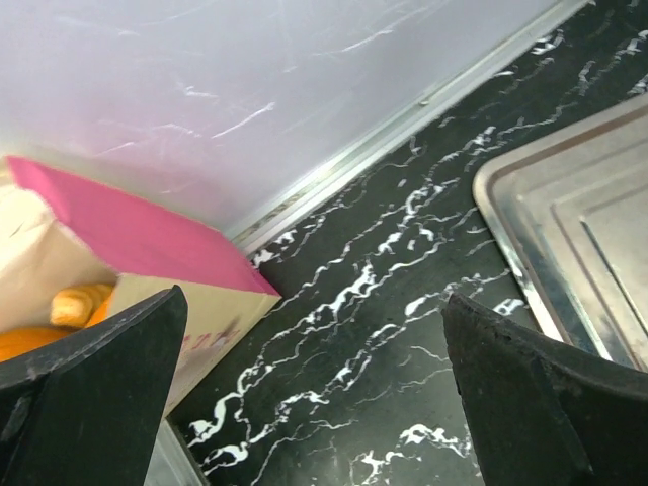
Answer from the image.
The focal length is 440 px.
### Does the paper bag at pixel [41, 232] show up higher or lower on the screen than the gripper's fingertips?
Higher

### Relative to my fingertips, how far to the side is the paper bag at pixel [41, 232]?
Left 0.196 metres

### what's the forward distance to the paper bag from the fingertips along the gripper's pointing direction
0.123 metres

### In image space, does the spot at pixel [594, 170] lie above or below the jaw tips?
Above

